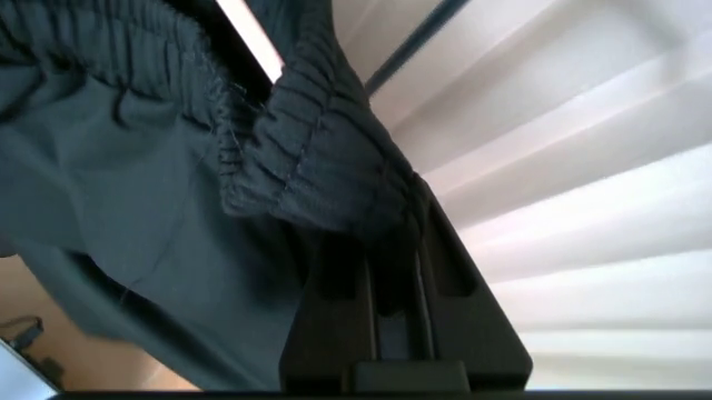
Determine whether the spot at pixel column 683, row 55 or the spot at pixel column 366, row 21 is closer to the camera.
the spot at pixel column 683, row 55
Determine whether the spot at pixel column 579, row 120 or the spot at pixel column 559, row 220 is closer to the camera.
the spot at pixel column 579, row 120
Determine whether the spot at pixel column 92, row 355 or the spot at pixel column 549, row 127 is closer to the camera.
the spot at pixel column 549, row 127
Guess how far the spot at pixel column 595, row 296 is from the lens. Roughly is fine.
around 0.75 m
